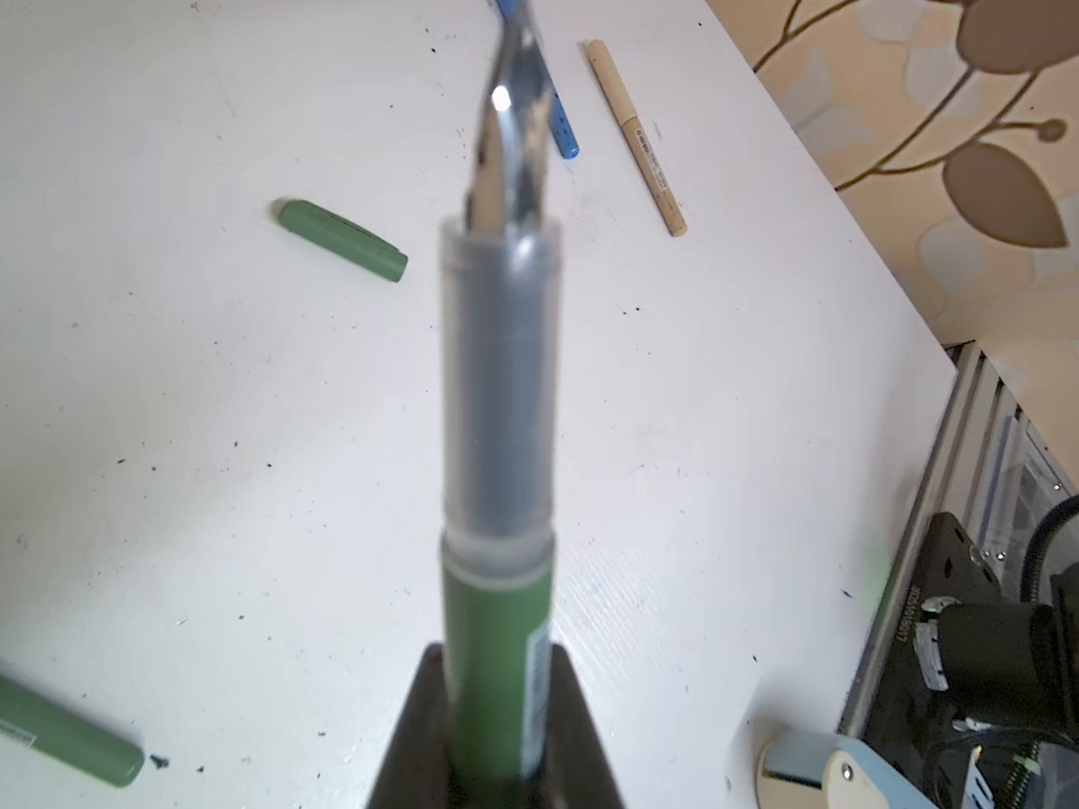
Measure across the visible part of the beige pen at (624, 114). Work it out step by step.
True size ≈ 14.1 cm
Opposite edges: (591, 40), (680, 235)
Size in pixels = sqrt((680 - 591)^2 + (235 - 40)^2) = 214 px
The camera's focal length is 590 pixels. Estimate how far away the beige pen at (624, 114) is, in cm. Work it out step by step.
Depth = focal length * true size / size in pixels = 590 * 14.1 / 214 = 38.9 cm
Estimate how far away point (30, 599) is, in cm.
18.2
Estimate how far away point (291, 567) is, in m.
0.22
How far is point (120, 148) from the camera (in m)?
0.24
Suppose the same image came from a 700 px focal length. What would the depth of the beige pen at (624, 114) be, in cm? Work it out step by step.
Depth = focal length * true size / size in pixels = 700 * 14.1 / 214 = 46.1 cm
